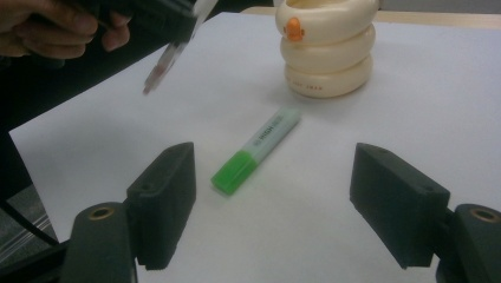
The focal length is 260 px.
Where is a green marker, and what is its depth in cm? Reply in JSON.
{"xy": [244, 162], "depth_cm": 23.5}
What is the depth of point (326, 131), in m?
0.259
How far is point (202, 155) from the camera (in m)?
0.275
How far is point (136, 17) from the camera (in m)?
0.188
